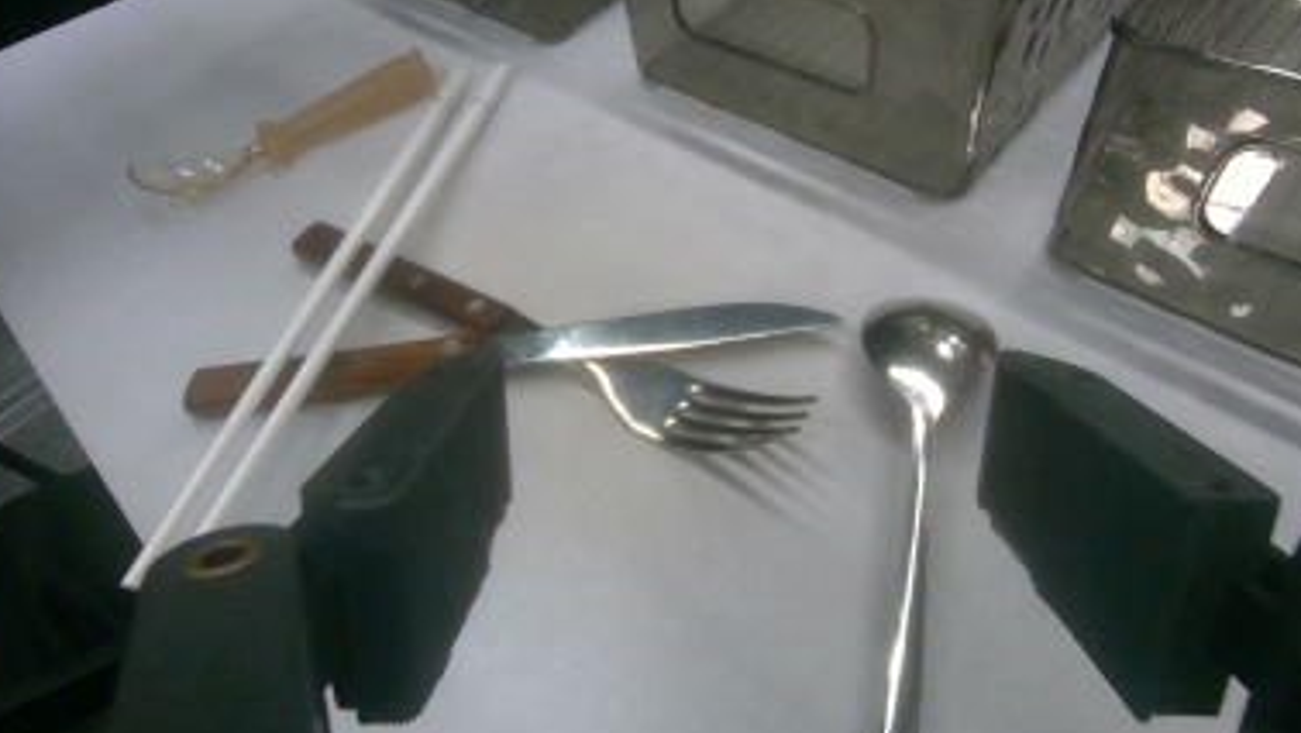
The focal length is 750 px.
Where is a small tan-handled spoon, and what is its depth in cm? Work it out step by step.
Pixel: (177, 177)
Edge pixels: (150, 189), (430, 75)
Size in the image = sqrt((430 - 150)^2 + (189 - 75)^2) = 302 px
Physical size ≈ 12.2 cm
Distance from the camera = focal length * physical size / size in the image = 750 * 12.2 / 302 = 30.3 cm
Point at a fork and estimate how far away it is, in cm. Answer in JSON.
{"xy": [686, 411], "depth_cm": 21.3}
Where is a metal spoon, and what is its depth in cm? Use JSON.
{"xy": [927, 342], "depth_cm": 21.4}
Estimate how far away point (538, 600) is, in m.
0.188
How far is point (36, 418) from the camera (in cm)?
109.8
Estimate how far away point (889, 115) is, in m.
0.240
